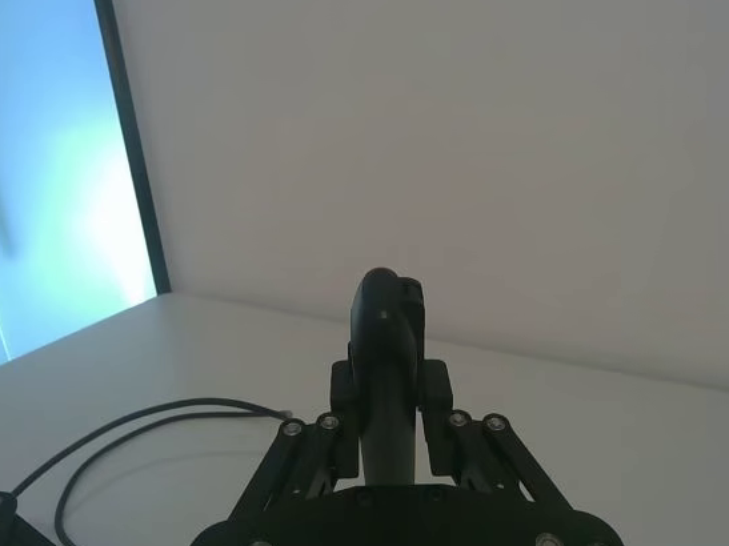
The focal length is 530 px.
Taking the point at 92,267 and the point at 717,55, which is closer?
the point at 717,55

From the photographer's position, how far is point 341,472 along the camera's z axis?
14.8 centimetres

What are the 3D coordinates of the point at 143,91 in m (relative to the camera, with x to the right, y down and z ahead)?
(-0.315, -0.260, 0.740)

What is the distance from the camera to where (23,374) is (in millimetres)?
587

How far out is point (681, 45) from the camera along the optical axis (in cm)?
42.6

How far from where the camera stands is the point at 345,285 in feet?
2.262

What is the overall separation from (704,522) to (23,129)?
1052mm

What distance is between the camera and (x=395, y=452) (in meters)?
0.160

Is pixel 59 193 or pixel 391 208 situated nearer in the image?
pixel 391 208

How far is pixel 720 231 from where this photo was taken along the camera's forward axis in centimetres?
45.9

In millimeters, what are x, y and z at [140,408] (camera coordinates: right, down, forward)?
(-221, 134, 518)

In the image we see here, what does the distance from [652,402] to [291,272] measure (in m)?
0.461

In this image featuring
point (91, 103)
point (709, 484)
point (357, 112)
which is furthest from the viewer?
point (91, 103)

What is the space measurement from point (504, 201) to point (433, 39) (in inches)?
7.08

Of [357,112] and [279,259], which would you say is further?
[279,259]

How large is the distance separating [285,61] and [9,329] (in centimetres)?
95.0

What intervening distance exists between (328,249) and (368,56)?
0.797 feet

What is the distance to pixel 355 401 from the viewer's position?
0.155 metres

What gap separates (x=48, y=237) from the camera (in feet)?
3.137

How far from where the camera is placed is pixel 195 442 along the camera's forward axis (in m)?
0.464

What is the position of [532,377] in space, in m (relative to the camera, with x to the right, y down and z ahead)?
(0.163, 0.102, 0.508)

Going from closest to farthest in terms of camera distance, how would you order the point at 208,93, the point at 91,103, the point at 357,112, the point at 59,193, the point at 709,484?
the point at 709,484 < the point at 357,112 < the point at 208,93 < the point at 91,103 < the point at 59,193

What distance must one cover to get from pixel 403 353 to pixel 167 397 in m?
0.449
